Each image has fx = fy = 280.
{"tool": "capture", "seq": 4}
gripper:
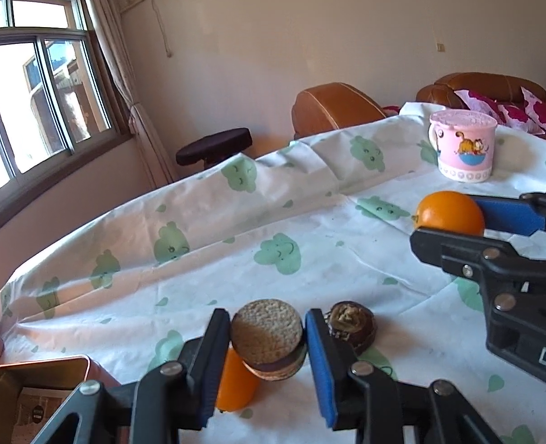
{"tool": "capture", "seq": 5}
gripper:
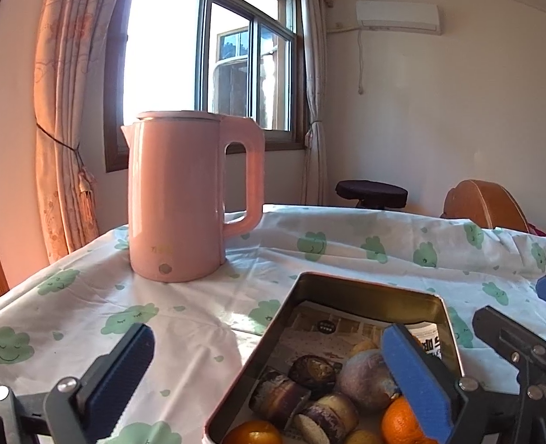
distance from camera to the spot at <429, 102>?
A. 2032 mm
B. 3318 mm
A

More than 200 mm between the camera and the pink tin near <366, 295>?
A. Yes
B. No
A

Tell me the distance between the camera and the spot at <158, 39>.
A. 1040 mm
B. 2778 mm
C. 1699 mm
A

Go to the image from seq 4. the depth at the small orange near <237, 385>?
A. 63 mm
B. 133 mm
B

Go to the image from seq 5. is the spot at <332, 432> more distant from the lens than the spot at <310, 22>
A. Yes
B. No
B

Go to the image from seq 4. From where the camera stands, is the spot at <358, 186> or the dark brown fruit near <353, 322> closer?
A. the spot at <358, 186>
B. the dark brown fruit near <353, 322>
B

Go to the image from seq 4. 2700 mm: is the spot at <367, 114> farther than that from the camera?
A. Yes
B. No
B

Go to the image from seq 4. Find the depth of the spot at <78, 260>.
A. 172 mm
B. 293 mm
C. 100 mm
B

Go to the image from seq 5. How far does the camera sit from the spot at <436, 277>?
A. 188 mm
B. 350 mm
B

